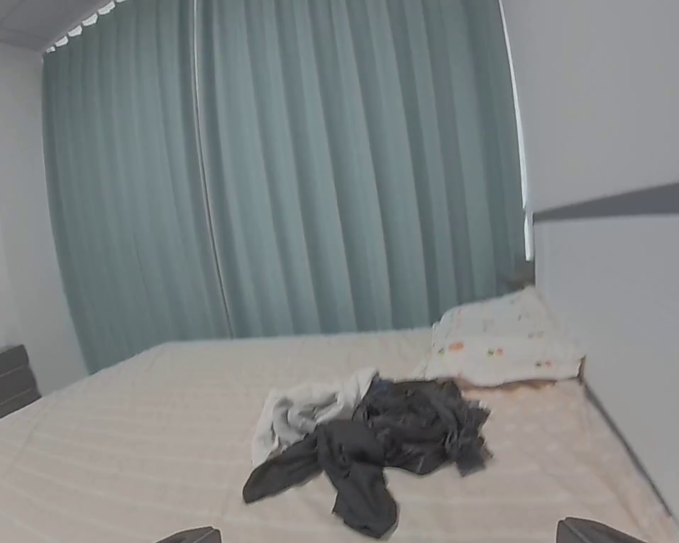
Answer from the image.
The picture puts the spot at [384, 67] at a depth of 5.9 feet.
The spot at [227, 257] lies at roughly 7.2 feet from the camera.
Behind the spot at [534, 20], at a greater camera distance, sits the spot at [365, 73], by 2.8 feet.
The spot at [384, 67] and the spot at [330, 8] sit about 1.6 feet from each other.
Measured from the camera, the spot at [330, 8] is 6.1 feet away.
The picture puts the spot at [252, 24] at a depth of 6.5 feet.
The camera sees the spot at [312, 214] at a depth of 6.6 feet.
The distance from the spot at [227, 257] to the spot at [534, 20] is 6.2 feet.
